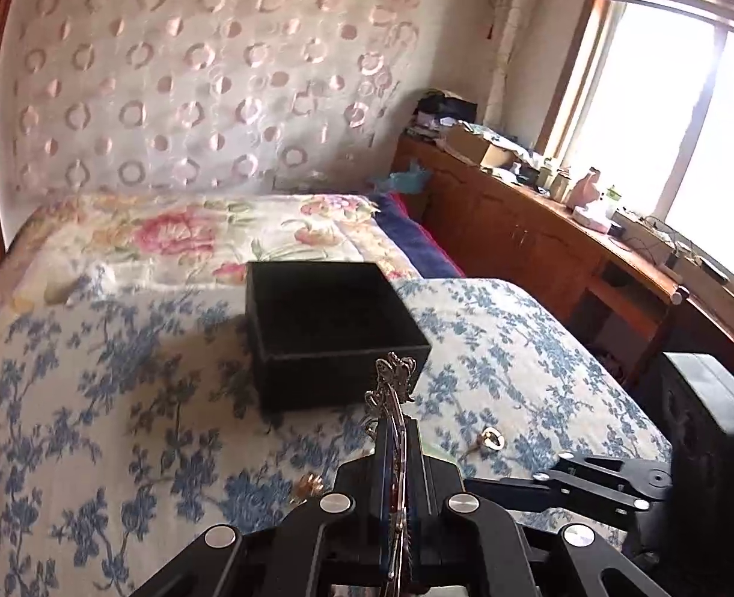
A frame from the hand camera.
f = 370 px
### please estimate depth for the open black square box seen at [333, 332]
347 mm.

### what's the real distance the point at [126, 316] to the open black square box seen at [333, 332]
208 mm.

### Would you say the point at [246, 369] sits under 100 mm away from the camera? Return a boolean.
False

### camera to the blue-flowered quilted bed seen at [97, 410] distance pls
216 mm.

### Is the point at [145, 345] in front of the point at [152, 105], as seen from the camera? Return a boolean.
True

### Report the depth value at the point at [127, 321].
300 mm.

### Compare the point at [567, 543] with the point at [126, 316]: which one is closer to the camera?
The point at [567, 543].

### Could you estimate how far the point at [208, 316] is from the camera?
333 mm.

